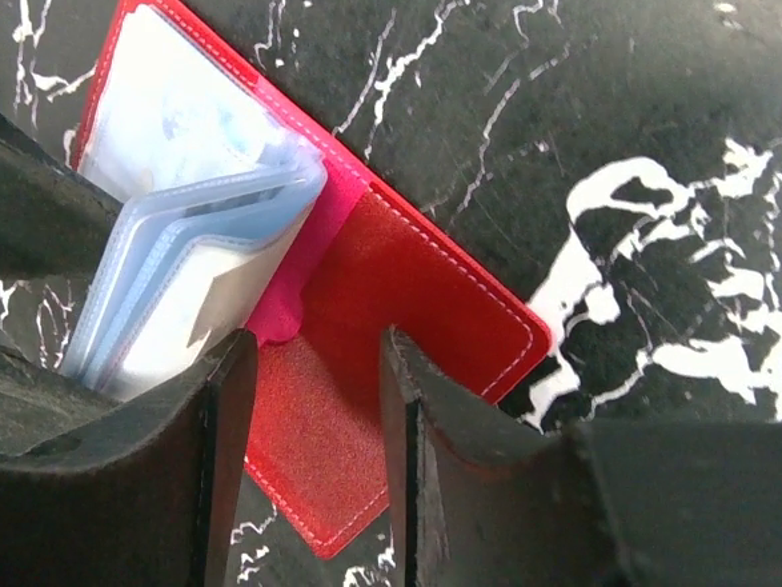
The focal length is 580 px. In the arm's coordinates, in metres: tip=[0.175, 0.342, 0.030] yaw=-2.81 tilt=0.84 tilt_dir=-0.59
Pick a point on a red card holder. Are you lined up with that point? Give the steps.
Red card holder: pixel (373, 272)
Where the gripper would land, going straight down: (337, 329)
Gap right in the image ≈ 0.010 m
Gap up in the image ≈ 0.018 m
Image right, in the arm's axes = (cos(yaw), sin(yaw)) = (cos(-2.81), sin(-2.81)) = (-0.946, -0.326)
Image up, in the arm's axes = (-sin(yaw), cos(yaw)) = (0.326, -0.946)
Move = gap right × image right + gap up × image up = 0.010 × (-0.946, -0.326) + 0.018 × (0.326, -0.946) = (-0.004, -0.020) m
Target = tip + move = (0.175, 0.342) + (-0.004, -0.020) = (0.171, 0.322) m
Distance to move = √((-0.004)² + (-0.020)²) = 0.02040 m
Lined up (within 0.02 m)? 0.02040 ≥ 0.02, so no
